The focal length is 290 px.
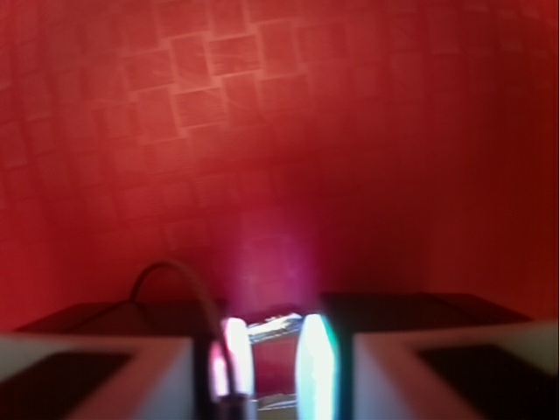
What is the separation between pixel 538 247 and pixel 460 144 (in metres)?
0.036

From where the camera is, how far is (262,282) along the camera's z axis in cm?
6.5

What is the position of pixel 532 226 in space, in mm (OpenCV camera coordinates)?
(66, 3, 65)

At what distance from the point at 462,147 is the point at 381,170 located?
1.9 centimetres

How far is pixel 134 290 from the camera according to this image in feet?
0.212

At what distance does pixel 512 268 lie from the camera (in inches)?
2.66

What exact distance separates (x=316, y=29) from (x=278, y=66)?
0.40 inches

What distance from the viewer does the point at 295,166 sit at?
0.060 meters

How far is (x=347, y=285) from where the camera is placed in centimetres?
6.6

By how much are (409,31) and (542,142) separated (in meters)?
0.042

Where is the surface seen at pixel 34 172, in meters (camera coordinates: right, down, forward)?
(-0.049, -0.009, 0.058)

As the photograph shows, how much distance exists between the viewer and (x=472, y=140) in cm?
6.0

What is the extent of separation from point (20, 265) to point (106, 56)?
0.051m

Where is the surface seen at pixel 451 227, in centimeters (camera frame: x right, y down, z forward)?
(4.2, 0.3, 6.4)

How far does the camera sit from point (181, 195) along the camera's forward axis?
60mm

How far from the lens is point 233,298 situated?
66 millimetres

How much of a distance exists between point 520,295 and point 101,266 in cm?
10.4

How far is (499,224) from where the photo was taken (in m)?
0.065
